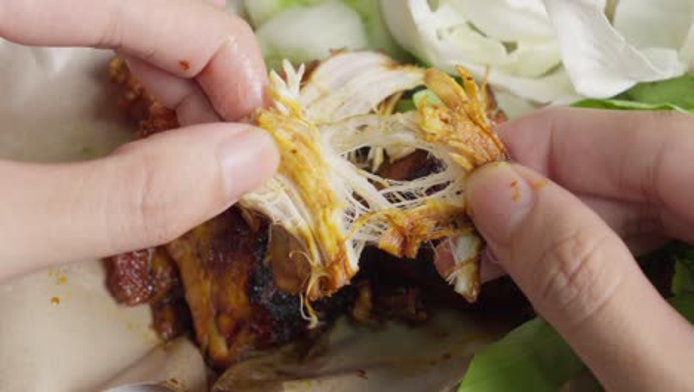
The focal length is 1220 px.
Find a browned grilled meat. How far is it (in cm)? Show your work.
Location: (240, 276)
Edge pixels: (110, 259), (516, 303)
Size in pixels = √((516 − 110)² + (303 − 259)²) = 408 px
True size ≈ 9.8 cm
Distance = focal length × true size ÷ size in pixels = 1220 × 9.8 ÷ 408 = 29.3 cm
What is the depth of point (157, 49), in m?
0.262
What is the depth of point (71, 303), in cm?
29.2
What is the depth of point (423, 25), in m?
0.298
